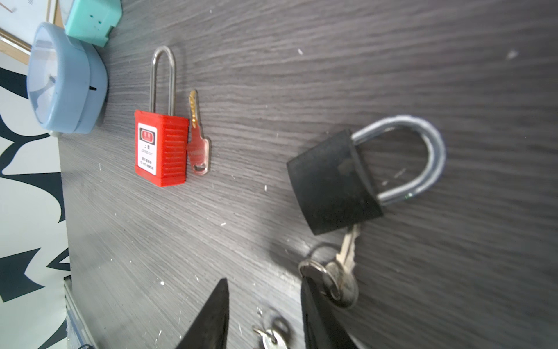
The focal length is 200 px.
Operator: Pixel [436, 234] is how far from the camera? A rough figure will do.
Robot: 67 millimeters
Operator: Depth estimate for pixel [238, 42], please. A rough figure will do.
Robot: 108 millimeters
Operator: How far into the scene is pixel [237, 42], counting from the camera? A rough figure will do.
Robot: 108 millimeters
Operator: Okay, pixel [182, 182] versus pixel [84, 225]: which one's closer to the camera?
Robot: Pixel [182, 182]
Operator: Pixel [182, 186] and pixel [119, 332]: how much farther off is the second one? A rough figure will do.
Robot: 128 millimeters
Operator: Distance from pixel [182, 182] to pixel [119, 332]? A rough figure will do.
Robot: 287 millimeters
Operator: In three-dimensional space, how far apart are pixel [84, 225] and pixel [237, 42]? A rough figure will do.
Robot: 404 millimeters
